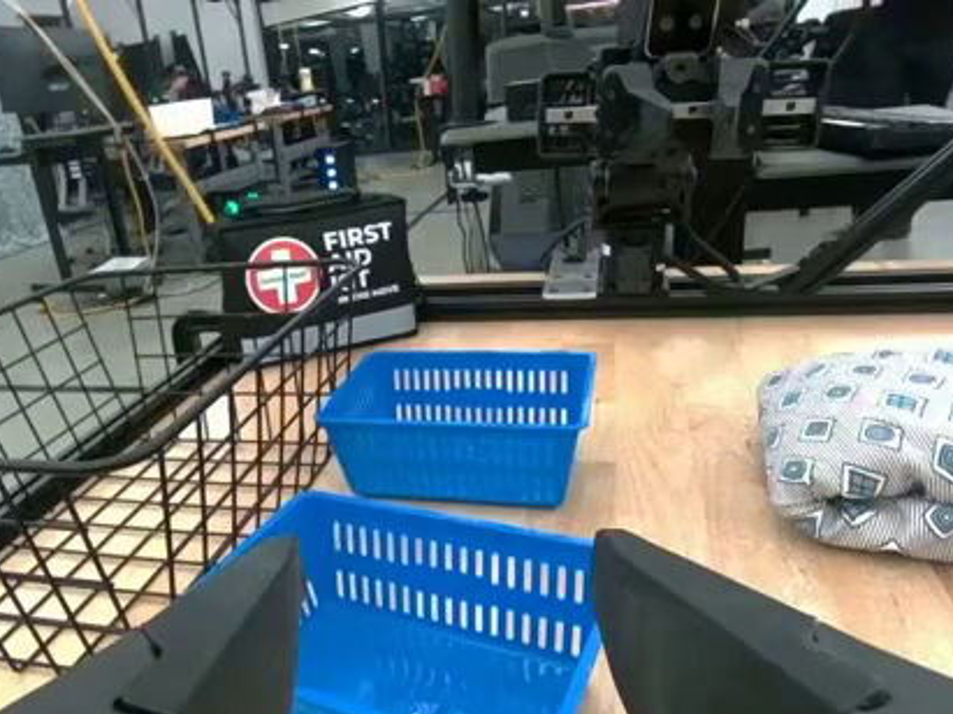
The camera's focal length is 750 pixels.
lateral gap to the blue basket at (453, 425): right 2.8 cm
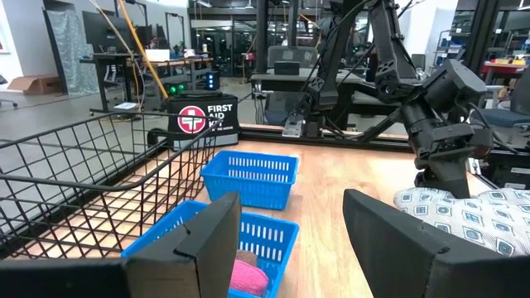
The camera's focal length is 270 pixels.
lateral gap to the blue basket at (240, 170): left 6.2 cm
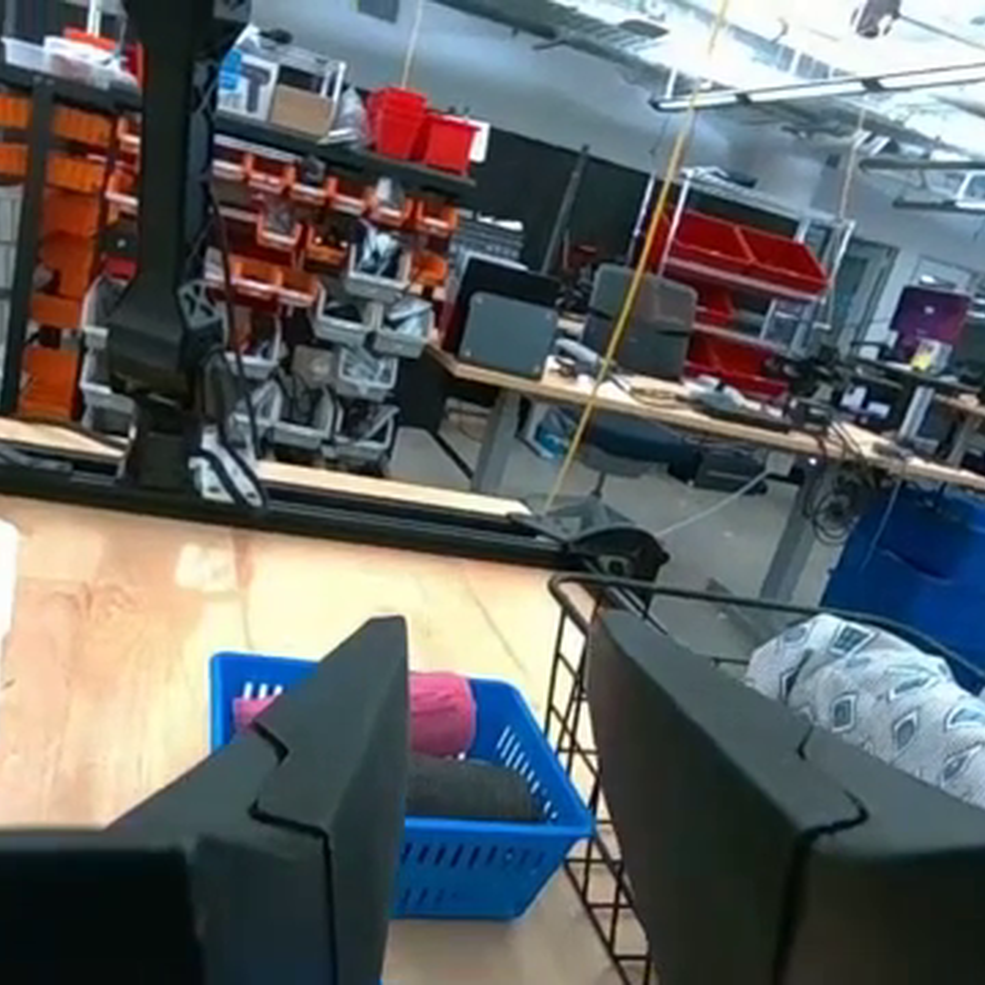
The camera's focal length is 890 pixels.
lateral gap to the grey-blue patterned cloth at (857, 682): right 18.8 cm
